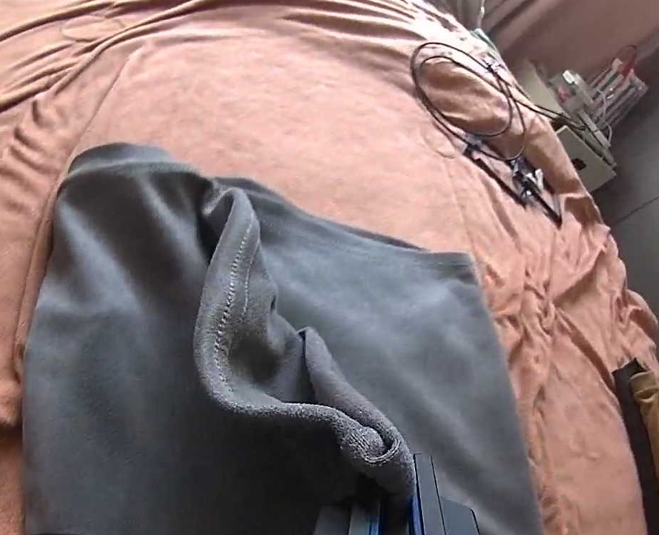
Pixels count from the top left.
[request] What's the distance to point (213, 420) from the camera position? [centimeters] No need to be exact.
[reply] 16 cm
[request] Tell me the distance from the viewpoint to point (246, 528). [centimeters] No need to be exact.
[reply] 14 cm
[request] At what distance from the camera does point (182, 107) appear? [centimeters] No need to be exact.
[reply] 30 cm
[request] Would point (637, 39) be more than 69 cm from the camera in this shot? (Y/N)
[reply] Y
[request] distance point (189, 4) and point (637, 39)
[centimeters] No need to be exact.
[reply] 169 cm
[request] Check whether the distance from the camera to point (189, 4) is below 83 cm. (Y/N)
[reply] Y
